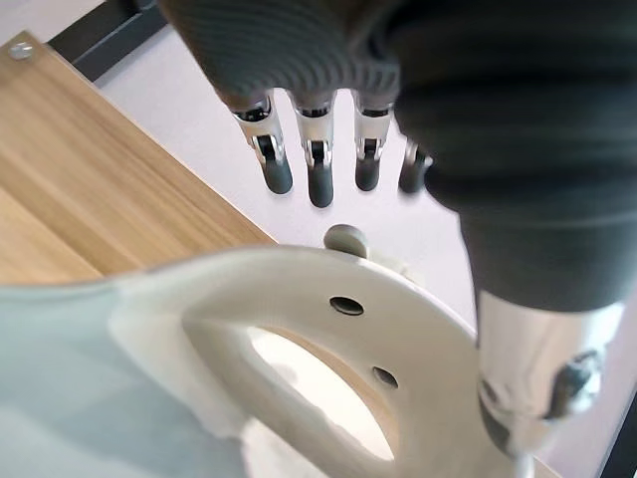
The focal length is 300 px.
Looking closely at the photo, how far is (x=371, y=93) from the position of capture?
0.198ft

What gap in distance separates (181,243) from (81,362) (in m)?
0.059

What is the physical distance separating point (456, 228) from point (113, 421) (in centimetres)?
22.3

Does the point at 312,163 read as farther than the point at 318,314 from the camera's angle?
Yes

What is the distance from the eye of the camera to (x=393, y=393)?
10.3 centimetres

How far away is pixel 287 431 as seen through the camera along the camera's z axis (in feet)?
0.340

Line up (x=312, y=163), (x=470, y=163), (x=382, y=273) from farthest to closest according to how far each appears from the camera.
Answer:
(x=312, y=163)
(x=382, y=273)
(x=470, y=163)

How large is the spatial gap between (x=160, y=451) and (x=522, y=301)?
0.338 ft

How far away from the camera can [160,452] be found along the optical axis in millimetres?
87

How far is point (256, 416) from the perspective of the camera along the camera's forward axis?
0.333 feet

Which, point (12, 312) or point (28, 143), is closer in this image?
point (12, 312)

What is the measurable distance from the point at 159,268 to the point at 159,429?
0.157ft

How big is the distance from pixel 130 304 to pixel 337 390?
0.072 meters

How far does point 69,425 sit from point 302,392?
2.68 inches

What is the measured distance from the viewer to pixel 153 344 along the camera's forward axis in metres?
0.094

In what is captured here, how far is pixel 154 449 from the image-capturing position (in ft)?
0.284

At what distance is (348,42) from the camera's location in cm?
4.9

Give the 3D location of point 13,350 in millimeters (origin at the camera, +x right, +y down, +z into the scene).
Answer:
(-88, 29, 82)

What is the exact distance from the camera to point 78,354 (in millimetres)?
86

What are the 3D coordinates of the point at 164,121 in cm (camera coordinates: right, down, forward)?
(-10.2, -7.7, 18.8)

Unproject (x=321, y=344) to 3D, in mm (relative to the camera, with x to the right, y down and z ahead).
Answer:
(-2, 34, 104)

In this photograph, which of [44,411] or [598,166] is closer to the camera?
[598,166]

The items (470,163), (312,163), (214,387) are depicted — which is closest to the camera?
(470,163)
